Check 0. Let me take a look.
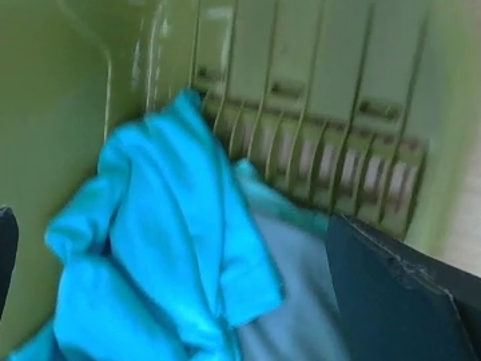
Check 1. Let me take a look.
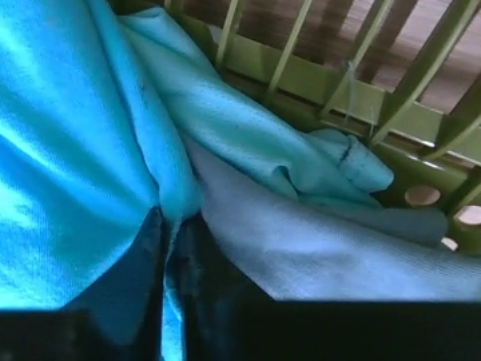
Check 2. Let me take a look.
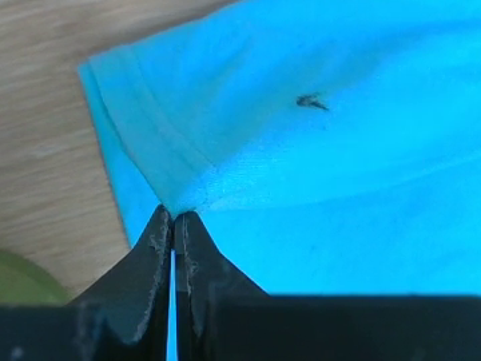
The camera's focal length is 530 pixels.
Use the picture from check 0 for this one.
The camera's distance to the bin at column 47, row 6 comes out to 30.8 cm.
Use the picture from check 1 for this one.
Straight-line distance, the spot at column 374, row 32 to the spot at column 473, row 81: 3.1 cm.
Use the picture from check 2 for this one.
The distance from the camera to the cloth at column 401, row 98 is 26.3 cm.
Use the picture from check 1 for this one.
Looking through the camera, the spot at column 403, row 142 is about 15.3 cm away.
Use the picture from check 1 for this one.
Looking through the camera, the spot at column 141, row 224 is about 13.4 cm away.
